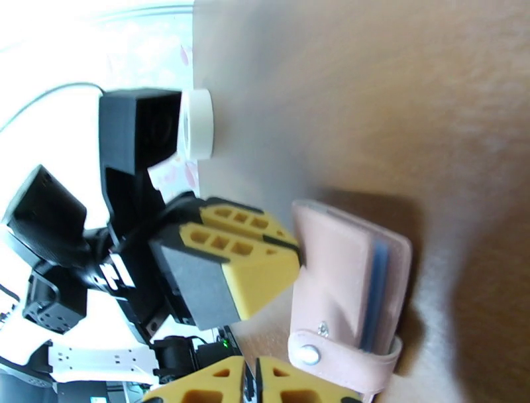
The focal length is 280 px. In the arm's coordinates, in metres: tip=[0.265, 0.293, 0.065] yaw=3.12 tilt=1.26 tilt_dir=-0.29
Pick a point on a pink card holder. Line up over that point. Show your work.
Pink card holder: pixel (332, 295)
Where the gripper would land: (339, 339)
Offset right in the picture ≈ -0.020 m
Offset up in the picture ≈ 0.009 m
Picture right, in the arm's axes = (cos(yaw), sin(yaw)) = (cos(3.12), sin(3.12)) = (-1.000, 0.022)
Picture up, in the arm's axes = (-sin(yaw), cos(yaw)) = (-0.022, -1.000)
Move = offset right × picture right + offset up × picture up = -0.020 × (-1.000, 0.022) + 0.009 × (-0.022, -1.000) = (0.020, -0.009) m
Target = tip + move = (0.265, 0.293) + (0.020, -0.009) = (0.285, 0.284) m
Distance to move = √(0.020² + (-0.009)²) = 0.022 m
Lined up already (within 0.02 m)? 0.022 ≥ 0.02, so no
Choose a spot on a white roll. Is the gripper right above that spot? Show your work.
White roll: pixel (195, 119)
Where the gripper would land: (339, 339)
Offset right in the picture ≈ -0.335 m
Offset up in the picture ≈ 0.126 m
Picture right, in the arm's axes = (cos(yaw), sin(yaw)) = (cos(3.12), sin(3.12)) = (-1.000, 0.022)
Picture up, in the arm's axes = (-sin(yaw), cos(yaw)) = (-0.022, -1.000)
Move = offset right × picture right + offset up × picture up = -0.335 × (-1.000, 0.022) + 0.126 × (-0.022, -1.000) = (0.332, -0.133) m
Target = tip + move = (0.265, 0.293) + (0.332, -0.133) = (0.597, 0.160) m
Distance to move = √(0.332² + (-0.133)²) = 0.358 m
Lined up (within 0.02 m)? 0.358 ≥ 0.02, so no
